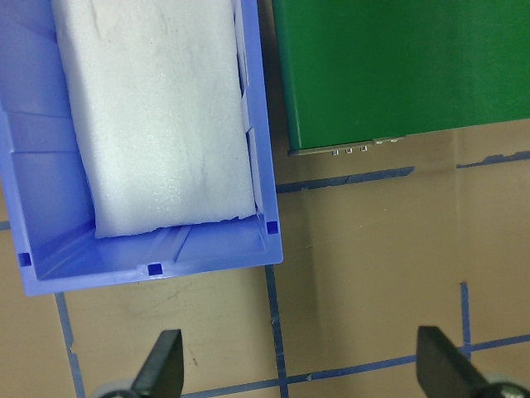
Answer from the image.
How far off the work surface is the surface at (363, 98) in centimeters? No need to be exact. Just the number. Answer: 7
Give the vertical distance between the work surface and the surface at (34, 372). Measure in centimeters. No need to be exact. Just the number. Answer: 0
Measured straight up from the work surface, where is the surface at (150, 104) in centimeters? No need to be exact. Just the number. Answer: 3
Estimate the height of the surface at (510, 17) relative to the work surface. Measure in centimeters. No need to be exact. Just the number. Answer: 7
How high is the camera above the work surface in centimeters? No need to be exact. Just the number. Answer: 43
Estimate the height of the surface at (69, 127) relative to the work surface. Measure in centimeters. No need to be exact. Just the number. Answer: 4
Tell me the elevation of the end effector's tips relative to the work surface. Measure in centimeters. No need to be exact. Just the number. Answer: 29
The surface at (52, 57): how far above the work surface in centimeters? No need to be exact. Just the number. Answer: 4
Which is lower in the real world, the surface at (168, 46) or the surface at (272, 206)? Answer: surface at (168, 46)
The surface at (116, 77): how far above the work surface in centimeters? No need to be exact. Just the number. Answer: 3
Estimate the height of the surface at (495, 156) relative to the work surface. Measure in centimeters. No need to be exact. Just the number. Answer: 0
